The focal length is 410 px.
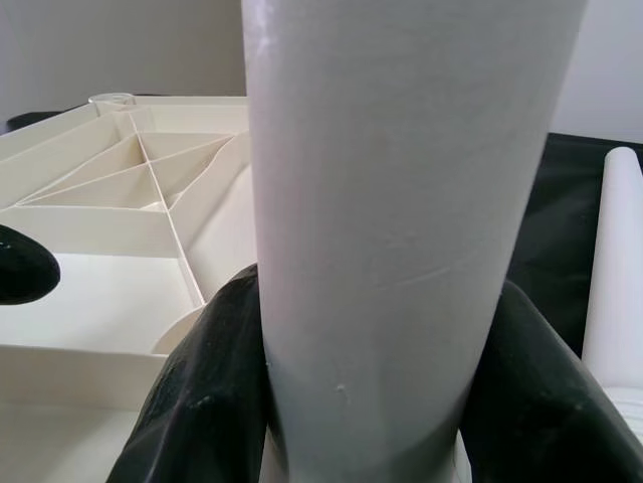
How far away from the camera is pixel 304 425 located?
0.06m

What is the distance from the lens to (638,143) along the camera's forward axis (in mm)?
499

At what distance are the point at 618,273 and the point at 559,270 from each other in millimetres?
45

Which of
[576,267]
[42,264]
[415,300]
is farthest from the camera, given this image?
[576,267]

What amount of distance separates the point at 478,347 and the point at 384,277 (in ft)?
0.07

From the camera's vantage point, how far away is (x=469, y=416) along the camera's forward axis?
64 millimetres

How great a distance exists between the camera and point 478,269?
54mm

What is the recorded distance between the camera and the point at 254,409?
0.06 m

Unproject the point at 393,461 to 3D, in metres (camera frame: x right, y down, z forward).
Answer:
(0.011, 0.034, 0.062)

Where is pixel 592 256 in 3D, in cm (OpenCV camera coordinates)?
(19.8, 1.4, 29.5)

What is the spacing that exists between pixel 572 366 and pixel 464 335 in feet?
0.05

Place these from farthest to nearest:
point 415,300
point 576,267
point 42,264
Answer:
point 576,267 → point 42,264 → point 415,300

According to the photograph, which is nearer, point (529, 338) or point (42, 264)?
point (529, 338)

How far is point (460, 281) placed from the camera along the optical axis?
5.3cm

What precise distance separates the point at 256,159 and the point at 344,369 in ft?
0.10

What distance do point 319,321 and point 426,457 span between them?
3.0 centimetres

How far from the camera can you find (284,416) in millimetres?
65

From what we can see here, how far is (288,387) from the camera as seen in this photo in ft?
0.20

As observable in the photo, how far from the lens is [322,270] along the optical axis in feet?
0.17

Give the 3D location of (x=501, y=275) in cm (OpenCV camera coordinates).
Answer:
(2.6, 0.5, 5.8)

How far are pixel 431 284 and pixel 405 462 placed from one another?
31 millimetres

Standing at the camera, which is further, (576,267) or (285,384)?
(576,267)

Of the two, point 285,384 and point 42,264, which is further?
point 42,264
